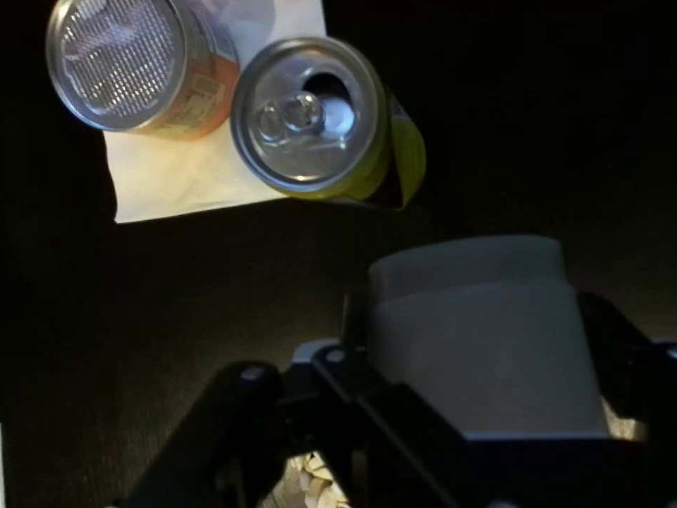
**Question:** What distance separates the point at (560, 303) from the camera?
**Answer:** 13.9 cm.

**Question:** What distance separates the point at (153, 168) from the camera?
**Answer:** 38.1 cm.

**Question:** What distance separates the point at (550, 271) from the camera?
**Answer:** 14.3 cm.

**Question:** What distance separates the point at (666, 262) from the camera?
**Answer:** 27.9 cm.

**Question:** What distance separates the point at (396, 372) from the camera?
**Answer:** 14.0 cm.

